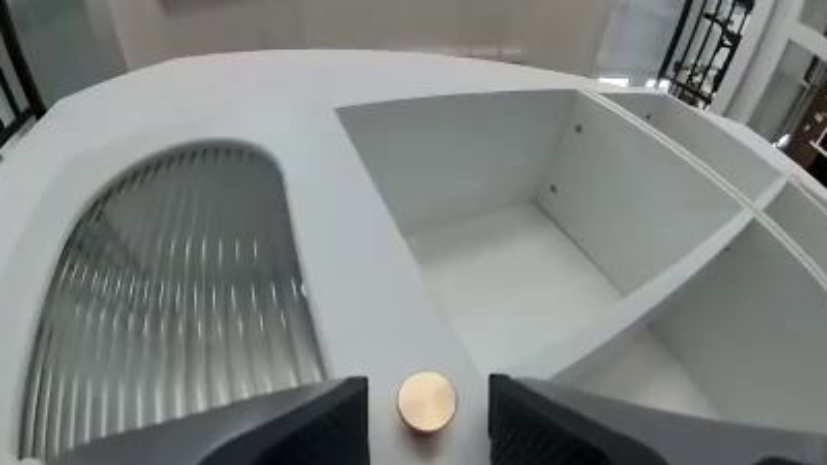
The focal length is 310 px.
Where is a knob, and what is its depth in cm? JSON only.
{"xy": [429, 401], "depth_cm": 9.9}
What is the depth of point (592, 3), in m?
3.669
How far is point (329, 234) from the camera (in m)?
0.176
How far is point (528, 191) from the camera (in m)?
0.580
